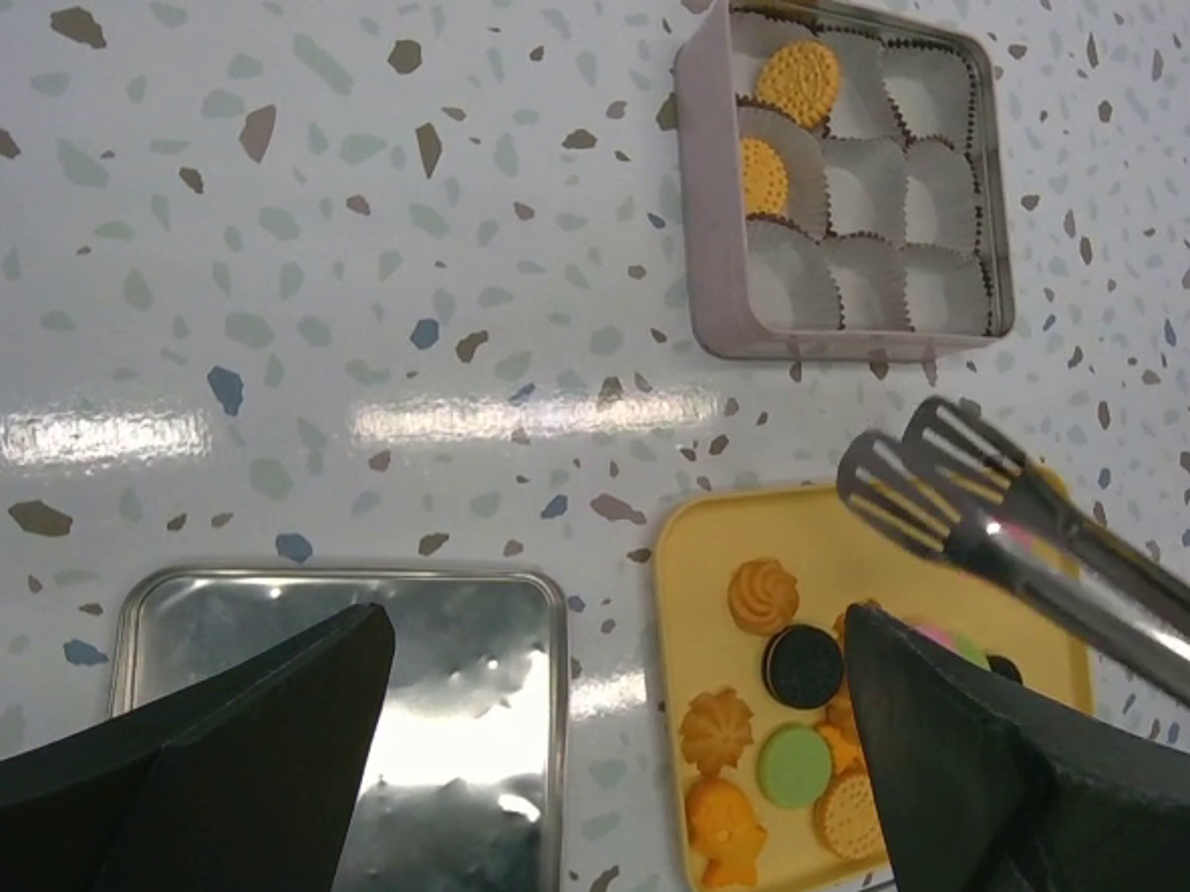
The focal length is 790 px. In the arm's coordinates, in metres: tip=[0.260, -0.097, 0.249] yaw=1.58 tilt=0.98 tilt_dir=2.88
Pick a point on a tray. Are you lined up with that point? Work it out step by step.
Tray: at (842, 562)
Going straight down, the gripper lands at: (439, 583)
Error right in the image ≈ 0.227 m
Error up in the image ≈ 0.010 m
Image right, in the arm's axes = (cos(yaw), sin(yaw)) = (cos(1.58), sin(1.58)) = (-0.009, 1.000)
Image up, in the arm's axes = (-sin(yaw), cos(yaw)) = (-1.000, -0.009)
Move = error right * image right + error up * image up = 0.227 * (-0.009, 1.000) + 0.010 * (-1.000, -0.009) = (-0.012, 0.227) m
Target = tip + move = (0.260, -0.097) + (-0.012, 0.227) = (0.248, 0.130) m
Distance to move = sqrt((-0.012)^2 + 0.227^2) = 0.227 m
Lined up (within 0.02 m)? 0.227 >= 0.02, so no
